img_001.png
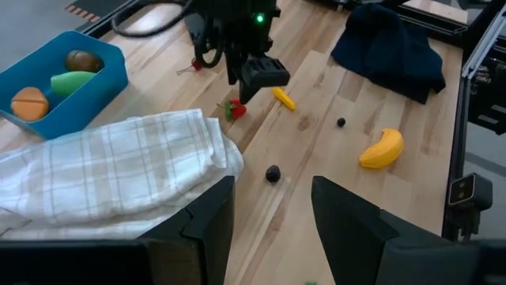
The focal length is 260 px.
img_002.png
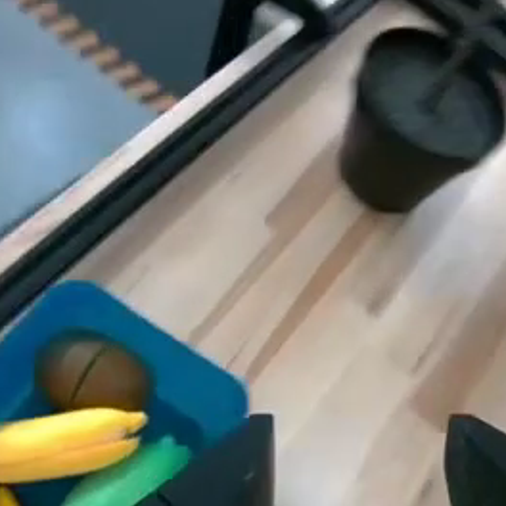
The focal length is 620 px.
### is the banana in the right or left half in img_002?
left

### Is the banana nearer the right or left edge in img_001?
right

